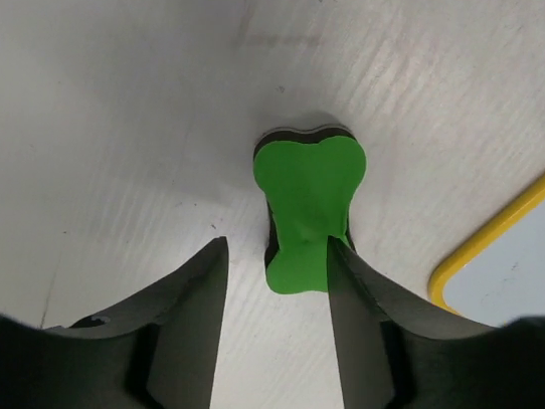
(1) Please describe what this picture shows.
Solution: The picture shows two dark gripper fingers near a green bone-shaped object with a dark layer beneath it on a pale, scuffed surface, with part of a yellow-edged, light-coloured panel at the right.
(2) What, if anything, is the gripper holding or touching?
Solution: The gripper's fingers are positioned around the lower end of a green bone-shaped object, although it is not clear whether they are gripping it.
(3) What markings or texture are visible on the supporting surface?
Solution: The pale surface shows faint streaks, scuffs and a few small dark specks.
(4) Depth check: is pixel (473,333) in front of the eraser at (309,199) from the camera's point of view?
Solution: Yes.
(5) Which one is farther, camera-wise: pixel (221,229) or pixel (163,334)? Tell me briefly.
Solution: Pixel (221,229), by depth.
